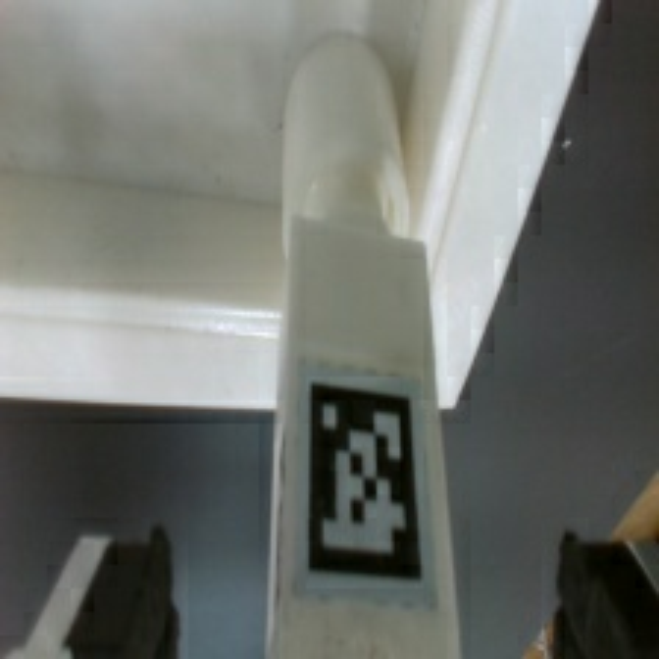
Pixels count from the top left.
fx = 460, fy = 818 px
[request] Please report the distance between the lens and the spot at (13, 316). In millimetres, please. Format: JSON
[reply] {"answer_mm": 125}
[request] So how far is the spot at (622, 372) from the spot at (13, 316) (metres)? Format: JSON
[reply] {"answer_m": 0.232}
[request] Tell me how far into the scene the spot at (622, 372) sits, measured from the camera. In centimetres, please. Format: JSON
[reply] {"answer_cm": 21.0}
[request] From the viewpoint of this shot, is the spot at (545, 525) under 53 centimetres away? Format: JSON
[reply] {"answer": true}
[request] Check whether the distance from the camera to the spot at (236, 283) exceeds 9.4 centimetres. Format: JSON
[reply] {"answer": true}
